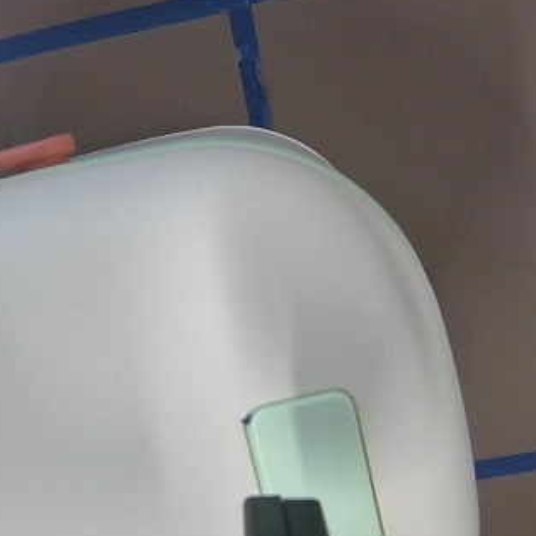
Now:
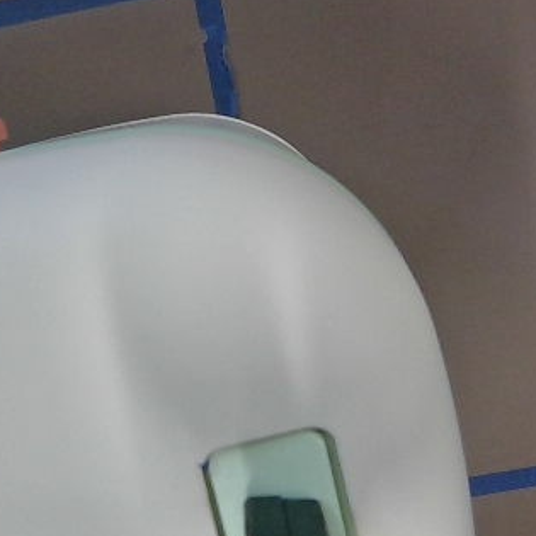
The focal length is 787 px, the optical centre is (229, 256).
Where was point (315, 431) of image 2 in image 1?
[337, 397]
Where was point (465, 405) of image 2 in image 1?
[481, 392]
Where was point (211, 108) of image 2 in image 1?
[246, 120]
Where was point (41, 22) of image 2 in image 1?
[92, 45]
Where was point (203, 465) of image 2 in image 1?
[244, 420]
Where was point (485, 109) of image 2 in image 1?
[497, 119]
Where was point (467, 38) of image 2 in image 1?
[479, 54]
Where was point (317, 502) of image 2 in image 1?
moved
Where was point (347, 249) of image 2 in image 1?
[364, 246]
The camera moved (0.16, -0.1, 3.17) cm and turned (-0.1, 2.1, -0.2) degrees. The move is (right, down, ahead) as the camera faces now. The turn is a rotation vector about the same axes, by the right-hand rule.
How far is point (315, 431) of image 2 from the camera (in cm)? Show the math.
In image 1: (337, 397)
Lens distortion: small
With the camera's turn undone = (337, 397) rotated by (0.1, -2.1, 0.2) degrees = (307, 395)
Shift in y = 395 - 431 = -36 px
Pixels from centre = 395 - 256 = 139 px
Depth = (focal length × move down - pixels from centre × move ahead) / shift = (787 × (-0.1) - 139 × 3.17) / (-36) = (-78.7 - 440.63) / (-36) = -519.33 / (-36) = 14.4 cm
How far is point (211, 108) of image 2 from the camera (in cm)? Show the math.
In image 1: (246, 120)
Lens distortion: small
With the camera's turn undone = (246, 120) rotated by (0.1, -2.1, 0.2) degrees = (218, 119)
Shift in y = 119 - 108 = 11 px
Pixels from centre = 119 - 256 = -137 px
Depth = (focal length × move down - pixels from centre × move ahead) / shift = (787 × (-0.1) - (-137) × 3.17) / 11 = (-78.7 - (-434.29)) / 11 = 355.59 / 11 = 32.3 cm
